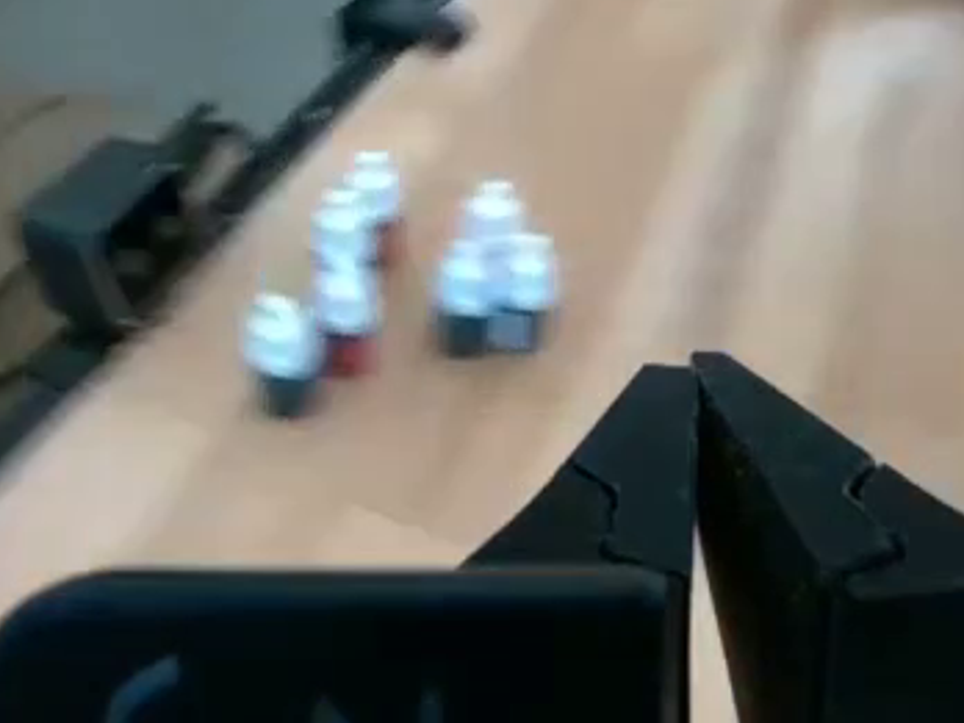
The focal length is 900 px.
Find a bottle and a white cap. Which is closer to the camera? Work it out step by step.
Bottle: pixel (466, 297), depth ≈ 29.0 cm
White cap: pixel (281, 342), depth ≈ 26.0 cm
Compare the depths: 26.0 < 29.0
Answer: white cap
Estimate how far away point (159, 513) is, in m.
0.256
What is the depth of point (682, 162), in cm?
40.2
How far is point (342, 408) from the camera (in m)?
0.289
